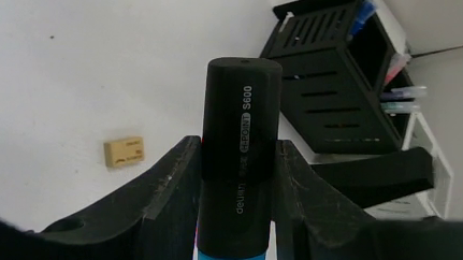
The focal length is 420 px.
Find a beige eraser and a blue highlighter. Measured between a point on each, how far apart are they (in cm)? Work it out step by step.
Beige eraser: at (123, 152), depth ≈ 36.1 cm
Blue highlighter: at (242, 86), depth ≈ 13.2 cm
Difference across the image ≈ 11.9 cm
Depth difference = 36.1 − 13.2 = 22.9 cm
Straight-line distance = √(difference across the image² + depth difference²) = √(11.9² + 22.9²) = 25.8 cm
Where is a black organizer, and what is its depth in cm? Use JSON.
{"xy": [335, 71], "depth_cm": 44.6}
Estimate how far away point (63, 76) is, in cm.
33.9
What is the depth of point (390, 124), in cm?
49.6
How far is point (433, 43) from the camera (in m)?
0.917
